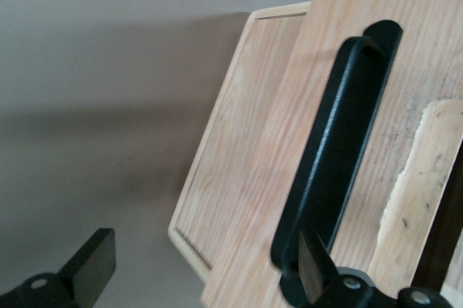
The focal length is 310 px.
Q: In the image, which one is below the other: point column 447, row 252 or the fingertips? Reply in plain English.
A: In the image, point column 447, row 252 is below the fingertips.
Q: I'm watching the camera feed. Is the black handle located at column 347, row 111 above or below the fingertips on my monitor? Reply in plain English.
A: In the image, the black handle located at column 347, row 111 is above the fingertips.
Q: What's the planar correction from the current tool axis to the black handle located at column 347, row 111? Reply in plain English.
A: To line the gripper up with the black handle located at column 347, row 111 in its own frame, it should move 8 centimeters to the right and 5 centimeters up.
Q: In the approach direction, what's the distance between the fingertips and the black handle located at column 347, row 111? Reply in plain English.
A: The black handle located at column 347, row 111 lies ahead of the gripper tips, along the gripper axis, by 3 centimeters.
